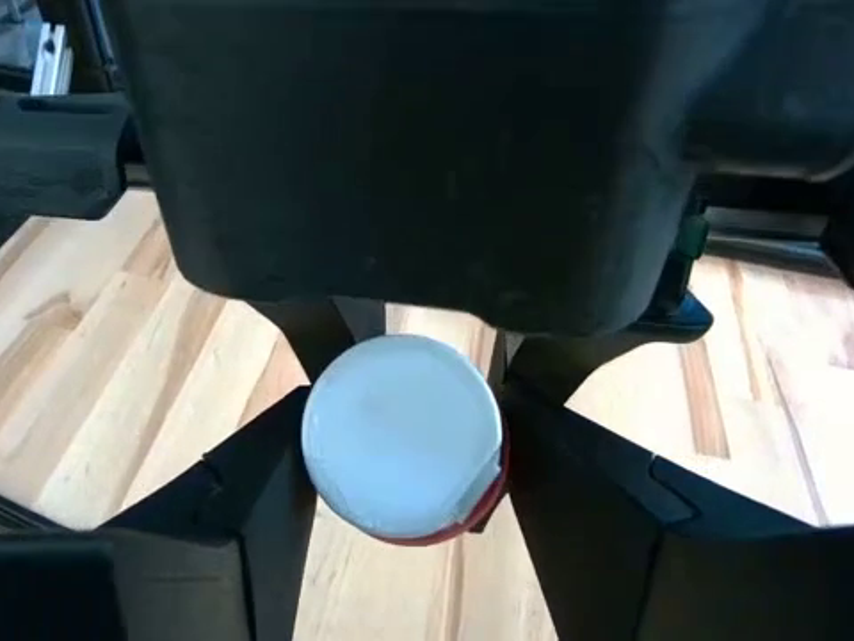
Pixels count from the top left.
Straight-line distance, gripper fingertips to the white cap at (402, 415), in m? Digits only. 0.03
